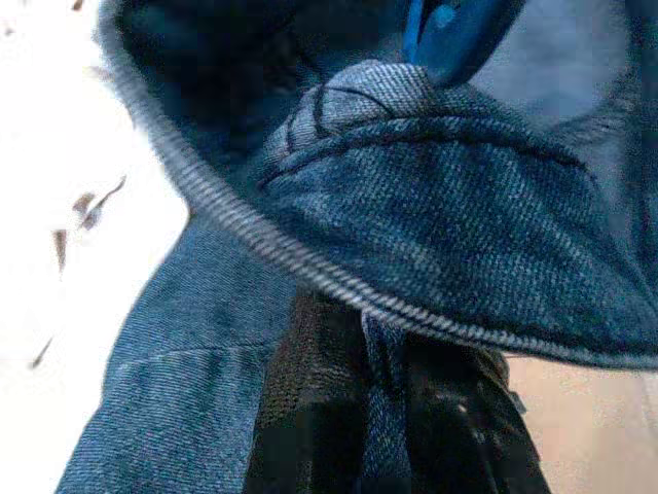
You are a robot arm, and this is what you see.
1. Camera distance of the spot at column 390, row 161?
6.4 centimeters.
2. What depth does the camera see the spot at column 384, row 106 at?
6.9 centimeters.
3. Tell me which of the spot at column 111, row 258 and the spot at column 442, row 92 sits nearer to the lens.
The spot at column 442, row 92.
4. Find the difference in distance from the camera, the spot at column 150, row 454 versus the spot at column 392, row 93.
2.1 centimeters.
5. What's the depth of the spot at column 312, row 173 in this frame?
6.7 centimeters.
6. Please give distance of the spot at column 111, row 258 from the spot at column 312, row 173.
28.1 centimeters.
